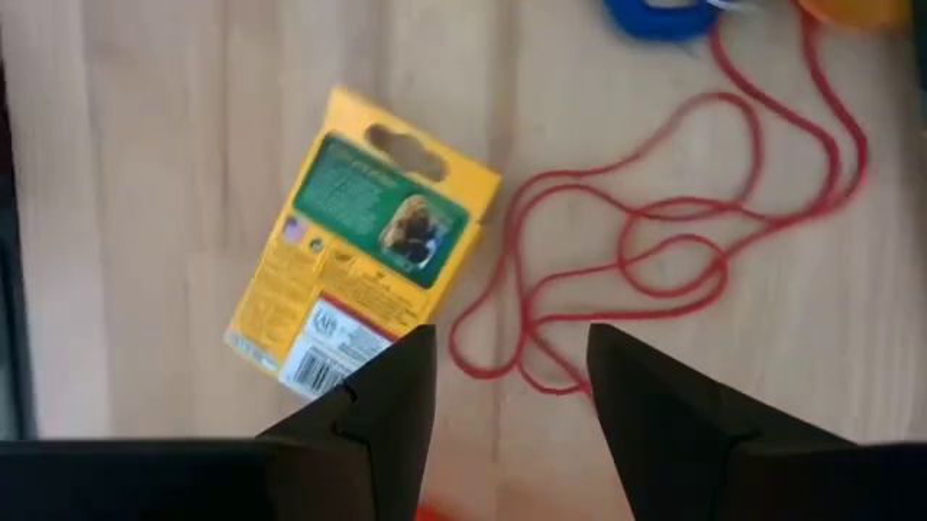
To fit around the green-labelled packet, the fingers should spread 7 cm.
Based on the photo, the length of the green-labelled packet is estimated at 11 cm.
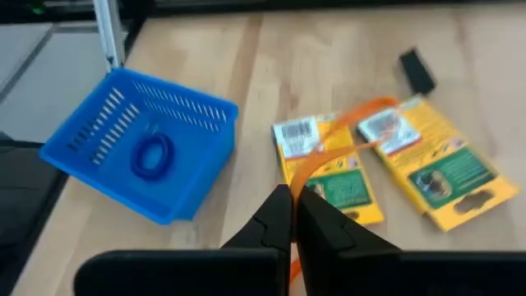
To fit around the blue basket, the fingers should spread 15 cm.
